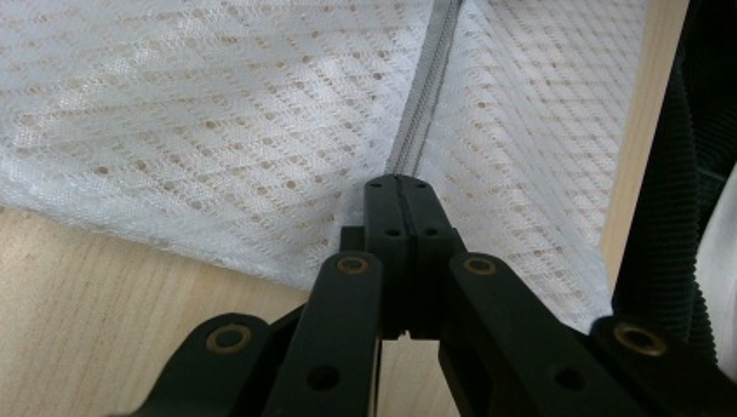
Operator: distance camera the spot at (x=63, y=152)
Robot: 0.089 m
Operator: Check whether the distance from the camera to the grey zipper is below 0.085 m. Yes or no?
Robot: no
